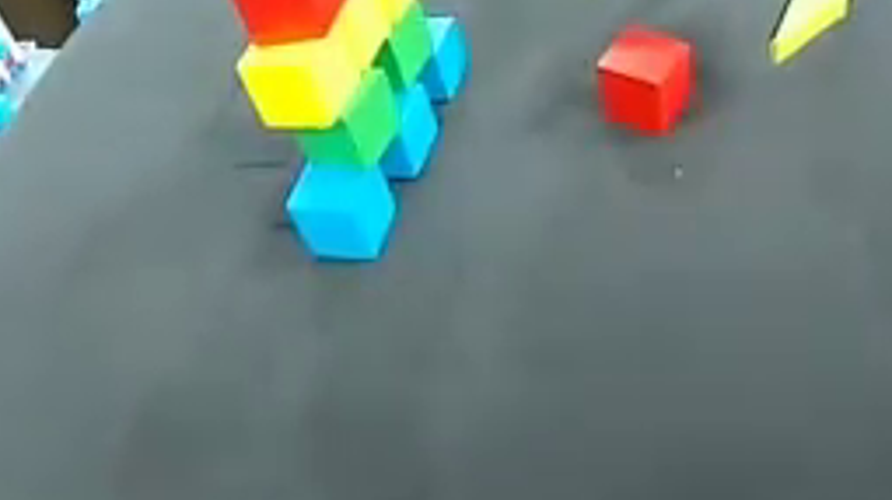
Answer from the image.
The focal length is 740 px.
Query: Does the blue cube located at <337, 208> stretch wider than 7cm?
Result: no
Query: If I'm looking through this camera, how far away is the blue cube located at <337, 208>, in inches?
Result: 10.7in
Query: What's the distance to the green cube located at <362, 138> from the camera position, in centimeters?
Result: 26.9cm
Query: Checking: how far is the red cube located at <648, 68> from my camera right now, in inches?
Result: 11.7in
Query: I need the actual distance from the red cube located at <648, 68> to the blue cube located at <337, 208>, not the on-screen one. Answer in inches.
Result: 5.4in
